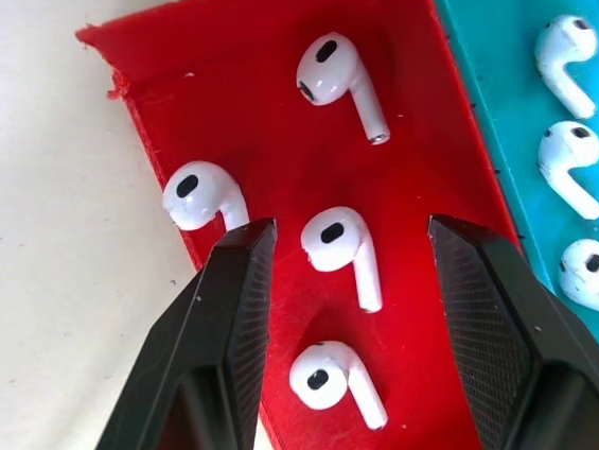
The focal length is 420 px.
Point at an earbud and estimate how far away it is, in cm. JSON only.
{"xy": [568, 40], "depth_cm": 11.8}
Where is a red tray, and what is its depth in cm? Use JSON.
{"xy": [204, 63], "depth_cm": 11.4}
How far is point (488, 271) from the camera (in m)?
0.068
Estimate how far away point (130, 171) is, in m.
0.116
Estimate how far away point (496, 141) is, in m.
0.099
